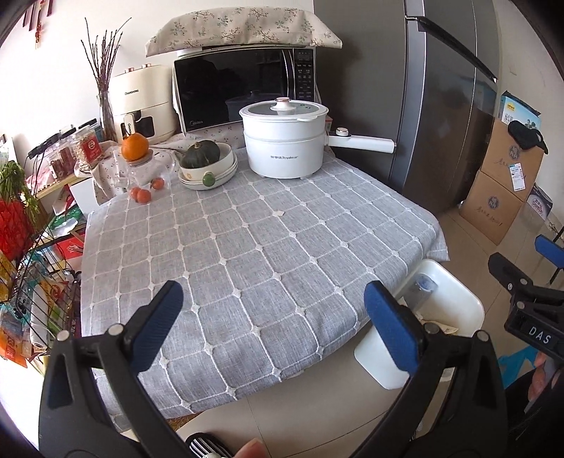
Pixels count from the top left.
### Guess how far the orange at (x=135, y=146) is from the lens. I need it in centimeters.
Roughly 43.8 cm

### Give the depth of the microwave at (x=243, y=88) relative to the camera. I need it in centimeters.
Roughly 57.2 cm

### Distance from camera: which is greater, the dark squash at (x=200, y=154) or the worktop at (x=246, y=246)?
The dark squash

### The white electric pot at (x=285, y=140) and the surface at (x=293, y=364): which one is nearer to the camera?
The surface at (x=293, y=364)

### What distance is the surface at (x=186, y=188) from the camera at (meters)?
Roughly 0.573 m

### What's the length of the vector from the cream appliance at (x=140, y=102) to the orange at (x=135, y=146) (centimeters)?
Roughly 24.4 cm

